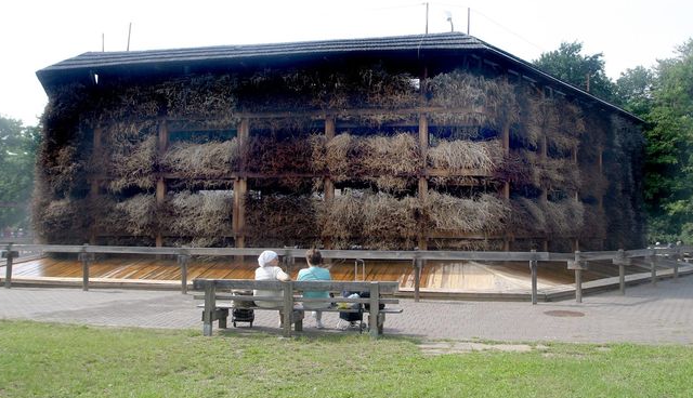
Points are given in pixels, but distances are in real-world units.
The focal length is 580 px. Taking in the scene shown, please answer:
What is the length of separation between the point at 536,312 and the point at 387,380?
6091 millimetres

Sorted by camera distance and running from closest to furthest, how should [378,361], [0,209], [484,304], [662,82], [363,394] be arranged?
[363,394]
[378,361]
[484,304]
[662,82]
[0,209]

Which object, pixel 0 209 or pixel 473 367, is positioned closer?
pixel 473 367

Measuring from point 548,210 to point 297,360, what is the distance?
13.2 meters

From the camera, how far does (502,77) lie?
16.6m

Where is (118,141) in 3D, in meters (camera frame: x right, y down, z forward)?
(-7.00, -1.78, 17.88)

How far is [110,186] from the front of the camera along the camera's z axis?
17.7 metres

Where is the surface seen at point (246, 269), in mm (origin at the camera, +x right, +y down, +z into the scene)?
(-2668, 1888, 15550)

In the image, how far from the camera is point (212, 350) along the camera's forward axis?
703 cm

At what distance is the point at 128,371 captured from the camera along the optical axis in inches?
236

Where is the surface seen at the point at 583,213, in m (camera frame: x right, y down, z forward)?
(8.04, 0.50, 19.94)

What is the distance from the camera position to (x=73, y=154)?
706 inches

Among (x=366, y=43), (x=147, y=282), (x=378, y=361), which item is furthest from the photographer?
(x=366, y=43)

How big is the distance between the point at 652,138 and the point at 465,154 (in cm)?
2138

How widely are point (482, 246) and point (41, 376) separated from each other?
1173cm

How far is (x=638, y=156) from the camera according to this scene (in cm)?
2915

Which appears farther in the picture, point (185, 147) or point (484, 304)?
point (185, 147)

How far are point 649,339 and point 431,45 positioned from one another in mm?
10069

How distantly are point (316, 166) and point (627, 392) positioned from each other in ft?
38.7

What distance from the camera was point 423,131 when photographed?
15.9 m

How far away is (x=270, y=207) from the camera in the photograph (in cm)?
1652

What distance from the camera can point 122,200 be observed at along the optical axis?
705 inches

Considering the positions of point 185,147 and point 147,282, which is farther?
point 185,147
